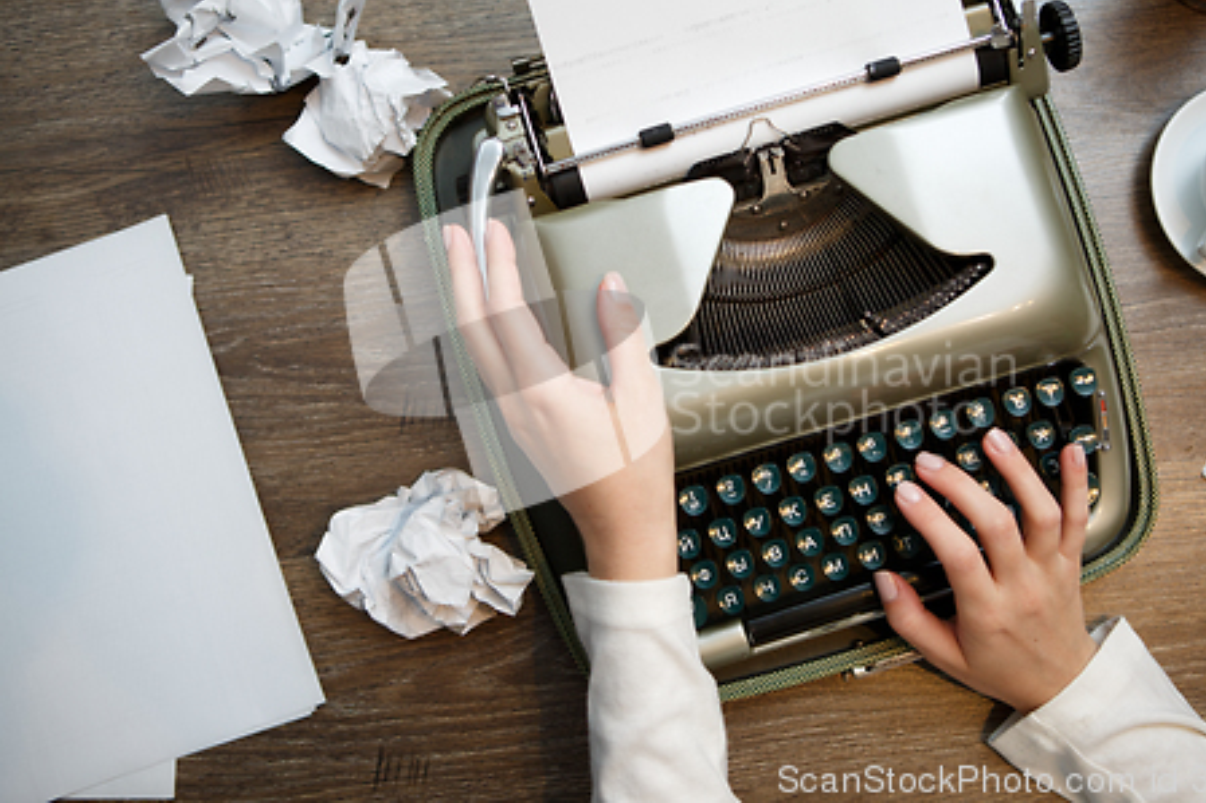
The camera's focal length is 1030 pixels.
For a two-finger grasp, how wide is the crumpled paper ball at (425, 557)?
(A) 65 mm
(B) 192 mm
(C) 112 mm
(C) 112 mm
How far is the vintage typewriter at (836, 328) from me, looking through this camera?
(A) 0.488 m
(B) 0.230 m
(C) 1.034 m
(A) 0.488 m
